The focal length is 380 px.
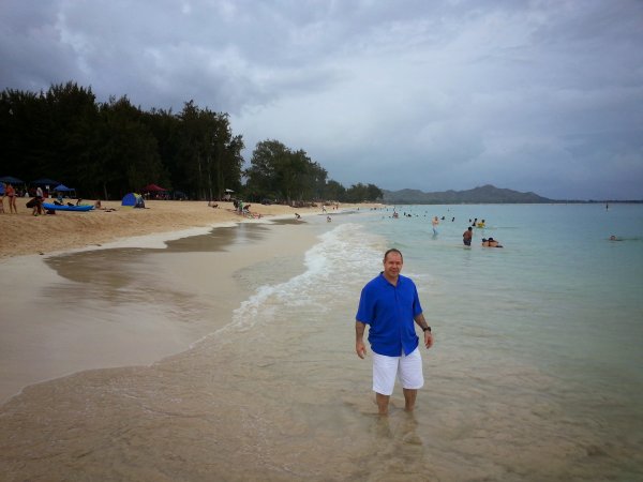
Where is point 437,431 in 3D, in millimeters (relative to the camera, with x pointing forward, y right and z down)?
(4238, 1293, 2115)

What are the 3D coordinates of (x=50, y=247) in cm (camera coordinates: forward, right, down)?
(1627, -1155, 30)

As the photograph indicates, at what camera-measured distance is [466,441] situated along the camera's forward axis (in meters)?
4.06

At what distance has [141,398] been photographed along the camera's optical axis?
4551 millimetres

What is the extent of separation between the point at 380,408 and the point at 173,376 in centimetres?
286

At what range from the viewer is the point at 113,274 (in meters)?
11.4

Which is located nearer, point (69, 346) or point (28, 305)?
point (69, 346)

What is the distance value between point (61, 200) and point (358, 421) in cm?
3232

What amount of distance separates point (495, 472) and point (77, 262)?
1395cm

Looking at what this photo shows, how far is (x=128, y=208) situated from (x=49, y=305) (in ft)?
104

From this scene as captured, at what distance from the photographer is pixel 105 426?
3.92 metres

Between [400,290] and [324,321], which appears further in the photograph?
[324,321]

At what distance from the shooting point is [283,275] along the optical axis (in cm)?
1327

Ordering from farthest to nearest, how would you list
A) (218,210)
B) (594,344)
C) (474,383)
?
(218,210)
(594,344)
(474,383)

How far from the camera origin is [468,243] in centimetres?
2573

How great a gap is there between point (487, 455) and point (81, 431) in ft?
13.4

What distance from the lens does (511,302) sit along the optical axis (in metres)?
10.7

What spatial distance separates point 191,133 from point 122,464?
6579 cm

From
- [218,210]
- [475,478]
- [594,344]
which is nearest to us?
[475,478]

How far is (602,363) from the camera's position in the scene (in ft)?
21.1

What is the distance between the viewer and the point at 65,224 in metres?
21.5

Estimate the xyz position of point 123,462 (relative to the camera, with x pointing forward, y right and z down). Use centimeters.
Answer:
(339, -176, 197)
